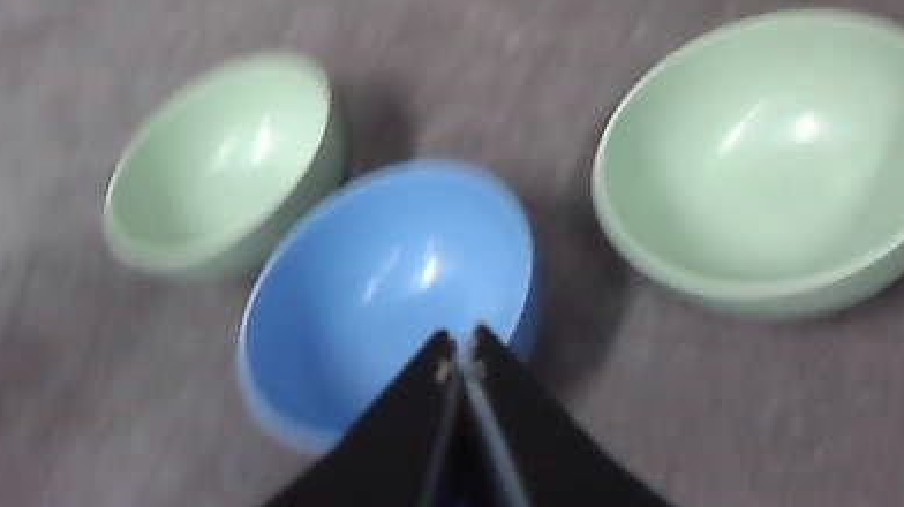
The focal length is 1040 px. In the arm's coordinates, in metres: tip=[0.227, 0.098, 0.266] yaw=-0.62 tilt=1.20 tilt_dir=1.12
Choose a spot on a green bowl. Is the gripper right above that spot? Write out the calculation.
Green bowl: pixel (776, 171)
Going straight down, the gripper lands: below the picture
Offset right in the picture ≈ 0.048 m
Offset up in the picture ≈ 0.229 m
Picture right, in the arm's axes = (cos(yaw), sin(yaw)) = (cos(-0.62), sin(-0.62)) = (0.814, -0.581)
Picture up, in the arm's axes = (-sin(yaw), cos(yaw)) = (0.581, 0.814)
Move = offset right * picture right + offset up * picture up = 0.048 * (0.814, -0.581) + 0.229 * (0.581, 0.814) = (0.172, 0.159) m
Target = tip + move = (0.227, 0.098) + (0.172, 0.159) = (0.399, 0.257) m
Length of the move = sqrt(0.172^2 + 0.159^2) = 0.234 m
Lined up (within 0.02 m)? 0.234 >= 0.02, so no
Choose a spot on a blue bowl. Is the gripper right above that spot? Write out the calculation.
Blue bowl: pixel (416, 250)
Going straight down, the gripper lands: below the picture
Offset right in the picture ≈ -0.119 m
Offset up in the picture ≈ 0.243 m
Picture right, in the arm's axes = (cos(yaw), sin(yaw)) = (cos(-0.62), sin(-0.62)) = (0.814, -0.581)
Picture up, in the arm's axes = (-sin(yaw), cos(yaw)) = (0.581, 0.814)
Move = offset right * picture right + offset up * picture up = -0.119 * (0.814, -0.581) + 0.243 * (0.581, 0.814) = (0.044, 0.267) m
Target = tip + move = (0.227, 0.098) + (0.044, 0.267) = (0.271, 0.365) m
Length of the move = sqrt(0.044^2 + 0.267^2) = 0.271 m
Lined up (within 0.02 m)? 0.271 >= 0.02, so no
